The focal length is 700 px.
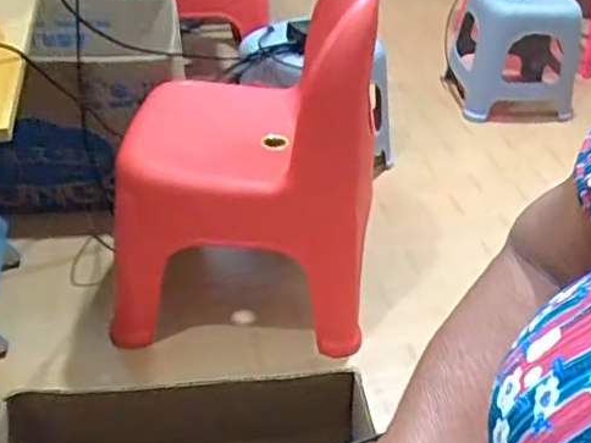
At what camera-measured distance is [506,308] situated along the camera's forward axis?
0.334 meters

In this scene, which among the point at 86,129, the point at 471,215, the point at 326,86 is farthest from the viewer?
the point at 471,215

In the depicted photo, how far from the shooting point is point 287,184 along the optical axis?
99.5cm

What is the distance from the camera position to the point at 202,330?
1.169m

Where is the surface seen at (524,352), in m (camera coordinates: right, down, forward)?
(0.082, 0.047, 0.244)

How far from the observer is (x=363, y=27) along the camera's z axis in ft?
3.077

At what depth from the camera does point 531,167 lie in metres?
1.682

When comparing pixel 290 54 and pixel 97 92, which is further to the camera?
pixel 290 54

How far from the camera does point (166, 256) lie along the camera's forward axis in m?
1.073

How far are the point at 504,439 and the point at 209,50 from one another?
2024mm

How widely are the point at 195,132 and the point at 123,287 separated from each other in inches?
10.94

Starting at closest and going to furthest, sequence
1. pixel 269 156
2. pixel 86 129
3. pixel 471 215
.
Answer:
pixel 269 156 < pixel 86 129 < pixel 471 215

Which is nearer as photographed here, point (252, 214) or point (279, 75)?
point (252, 214)

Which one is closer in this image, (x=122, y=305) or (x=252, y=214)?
(x=252, y=214)

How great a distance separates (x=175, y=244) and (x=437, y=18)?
1662 mm

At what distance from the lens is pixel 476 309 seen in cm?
34.8

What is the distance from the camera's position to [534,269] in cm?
34.0

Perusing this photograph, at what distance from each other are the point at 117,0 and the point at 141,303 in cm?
59.2

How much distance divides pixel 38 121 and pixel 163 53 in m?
0.234

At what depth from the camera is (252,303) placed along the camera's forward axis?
121.7 centimetres

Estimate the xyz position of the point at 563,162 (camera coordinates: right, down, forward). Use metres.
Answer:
(0.678, -0.149, 1.723)

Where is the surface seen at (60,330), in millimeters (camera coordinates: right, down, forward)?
(-396, 184, 1210)

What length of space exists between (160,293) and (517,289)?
854mm
